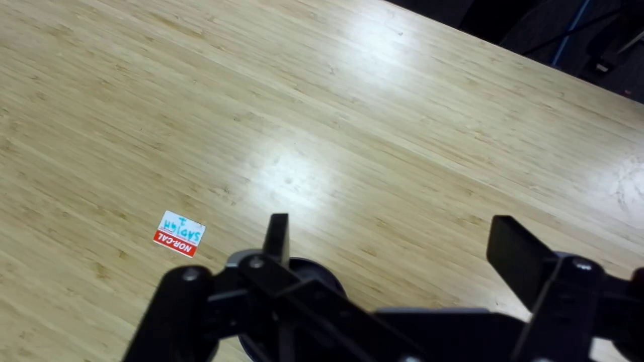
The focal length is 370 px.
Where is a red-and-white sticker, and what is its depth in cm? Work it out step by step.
Location: (179, 232)
Edges: (159, 224), (198, 242)
Size in pixels = √((198 - 159)² + (242 - 224)²) = 43 px
Real size ≈ 5.0 cm
Depth = focal length × real size / size in pixels = 370 × 5.0 / 43 = 43.0 cm
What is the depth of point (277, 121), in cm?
42.0
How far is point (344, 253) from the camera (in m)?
0.395
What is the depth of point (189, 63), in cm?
43.5
